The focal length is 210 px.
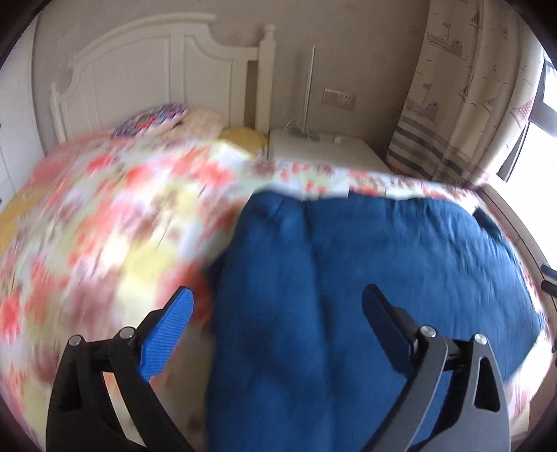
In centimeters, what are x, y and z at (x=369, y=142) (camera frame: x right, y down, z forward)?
(52.1, -49.0, 107.1)

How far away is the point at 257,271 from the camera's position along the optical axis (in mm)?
176

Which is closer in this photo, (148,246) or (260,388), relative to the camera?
(260,388)

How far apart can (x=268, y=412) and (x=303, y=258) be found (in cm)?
13.4

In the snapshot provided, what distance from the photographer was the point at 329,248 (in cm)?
20.7

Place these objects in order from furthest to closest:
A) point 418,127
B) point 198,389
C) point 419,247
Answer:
point 418,127 > point 419,247 > point 198,389

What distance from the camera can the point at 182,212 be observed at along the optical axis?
10.46 inches

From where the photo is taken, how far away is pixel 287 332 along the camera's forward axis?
0.142 metres

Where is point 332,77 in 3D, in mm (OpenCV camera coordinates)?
(273, -744, 841)

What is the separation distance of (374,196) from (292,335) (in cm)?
21.0

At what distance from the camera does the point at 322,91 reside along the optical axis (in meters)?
0.897

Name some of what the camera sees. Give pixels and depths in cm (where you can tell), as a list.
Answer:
- floral bedspread (104,226): 19.5 cm
- white headboard (150,70): 71.1 cm
- curtain (463,97)
- blue quilted jacket (366,278): 17.9 cm
- white nightstand (320,146): 89.3 cm

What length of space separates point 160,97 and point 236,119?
0.433m

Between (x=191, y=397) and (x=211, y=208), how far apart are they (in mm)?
245

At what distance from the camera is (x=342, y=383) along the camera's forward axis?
11.9cm

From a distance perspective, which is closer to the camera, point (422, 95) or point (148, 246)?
point (148, 246)

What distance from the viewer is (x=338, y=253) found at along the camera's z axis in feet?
0.663

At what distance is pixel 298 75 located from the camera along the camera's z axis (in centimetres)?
83.7
